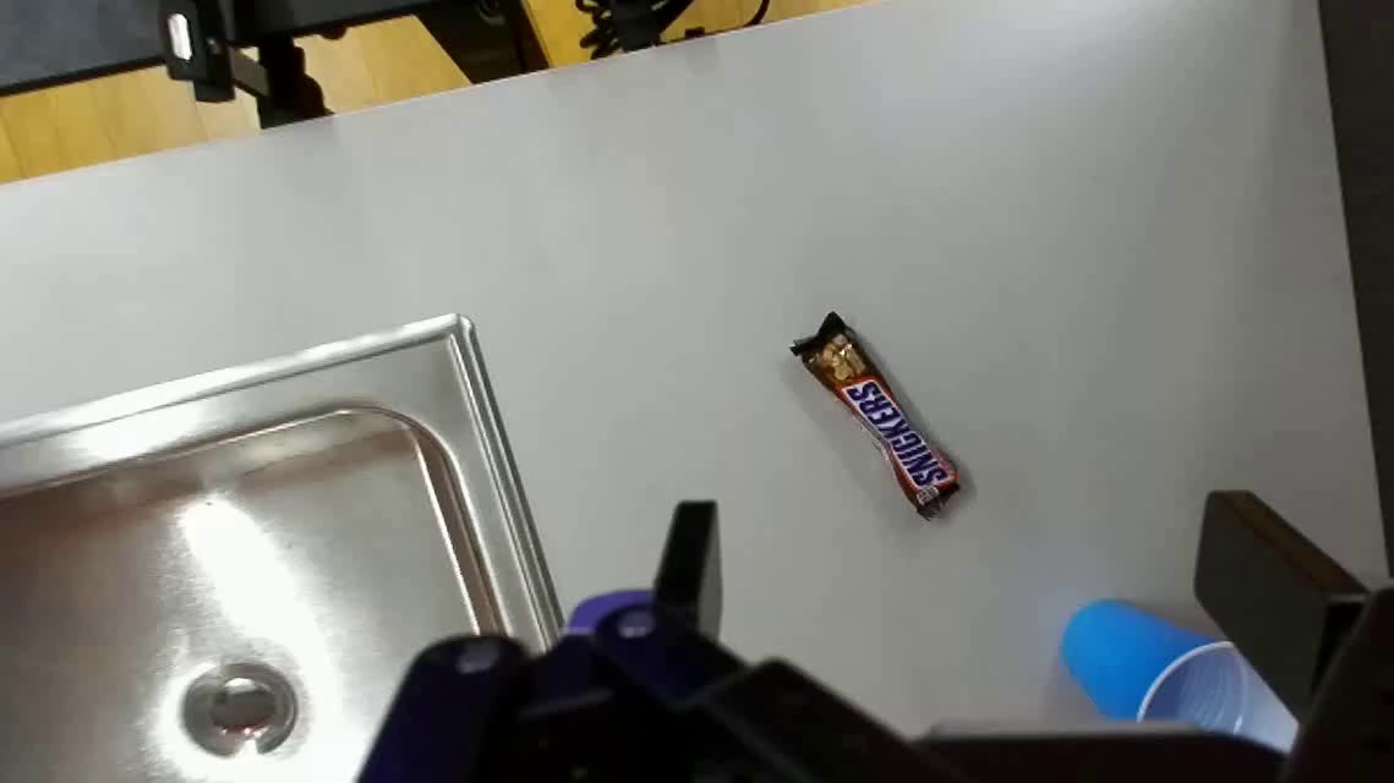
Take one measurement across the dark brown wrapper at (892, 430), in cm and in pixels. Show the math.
Real size ≈ 12.1 cm
Opposite edges: (816, 334), (947, 499)
Apparent size = √((947 − 816)² + (499 − 334)²) = 211 px
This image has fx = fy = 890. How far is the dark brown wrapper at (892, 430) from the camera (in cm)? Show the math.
Distance from the camera = focal length × real size / apparent size = 890 × 12.1 / 211 = 51.0 cm
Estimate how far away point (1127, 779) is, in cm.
8.6
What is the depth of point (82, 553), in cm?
55.7
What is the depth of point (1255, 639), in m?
0.141
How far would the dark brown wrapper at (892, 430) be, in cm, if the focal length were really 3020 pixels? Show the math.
Distance from the camera = focal length × real size / apparent size = 3020 × 12.1 / 211 = 173.2 cm
